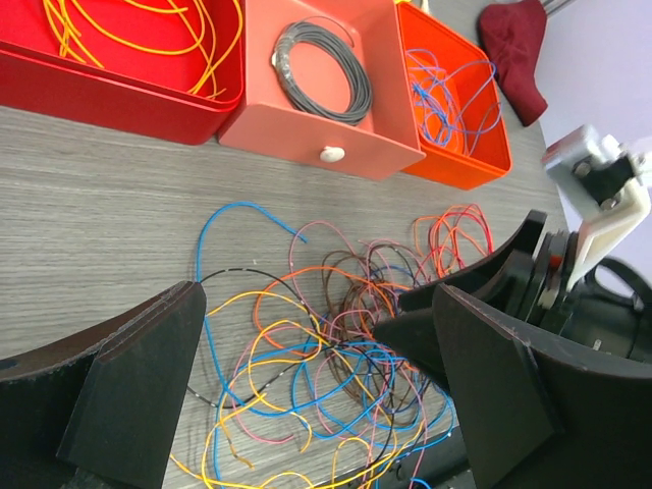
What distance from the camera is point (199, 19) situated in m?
0.339

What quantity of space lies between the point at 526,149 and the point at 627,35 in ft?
0.871

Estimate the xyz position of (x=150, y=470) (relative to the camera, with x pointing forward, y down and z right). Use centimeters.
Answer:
(10.5, 5.9, -4.7)

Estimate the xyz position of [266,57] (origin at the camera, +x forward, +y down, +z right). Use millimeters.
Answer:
(376, -179, -57)

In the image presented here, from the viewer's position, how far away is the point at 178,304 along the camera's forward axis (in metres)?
0.125

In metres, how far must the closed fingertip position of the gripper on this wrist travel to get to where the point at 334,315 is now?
0.203

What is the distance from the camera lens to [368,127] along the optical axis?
1.434 feet

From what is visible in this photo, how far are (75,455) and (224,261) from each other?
9.15 inches

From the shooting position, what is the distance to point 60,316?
23.1 centimetres

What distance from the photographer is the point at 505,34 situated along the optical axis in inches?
27.19

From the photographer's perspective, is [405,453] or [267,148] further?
[405,453]

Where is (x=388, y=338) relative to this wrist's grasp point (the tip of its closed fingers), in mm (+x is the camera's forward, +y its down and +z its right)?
(119, 43, 45)

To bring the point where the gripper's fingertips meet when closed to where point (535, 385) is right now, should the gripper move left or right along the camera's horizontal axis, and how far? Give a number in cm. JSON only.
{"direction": "right", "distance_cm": 4.5}

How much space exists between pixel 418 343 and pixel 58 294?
0.220m

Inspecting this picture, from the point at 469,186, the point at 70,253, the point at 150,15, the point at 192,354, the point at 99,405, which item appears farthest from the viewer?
the point at 469,186

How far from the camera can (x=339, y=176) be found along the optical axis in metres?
0.397

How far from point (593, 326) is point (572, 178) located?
78 mm

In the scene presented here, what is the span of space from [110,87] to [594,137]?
0.259 meters

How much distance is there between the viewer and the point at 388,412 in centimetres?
35.6

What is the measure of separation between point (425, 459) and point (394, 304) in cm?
15.1

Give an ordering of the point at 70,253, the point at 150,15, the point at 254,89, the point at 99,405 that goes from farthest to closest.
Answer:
the point at 254,89 > the point at 150,15 > the point at 70,253 > the point at 99,405

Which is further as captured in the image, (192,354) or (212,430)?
(212,430)

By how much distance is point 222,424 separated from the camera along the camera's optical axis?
26.7cm

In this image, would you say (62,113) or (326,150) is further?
(326,150)

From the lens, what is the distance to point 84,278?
0.243 meters

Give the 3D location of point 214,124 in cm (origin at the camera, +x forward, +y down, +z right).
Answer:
(28.8, -8.8, -8.1)

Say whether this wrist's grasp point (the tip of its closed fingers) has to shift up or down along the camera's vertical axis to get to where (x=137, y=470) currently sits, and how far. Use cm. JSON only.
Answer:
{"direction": "down", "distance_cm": 3.7}
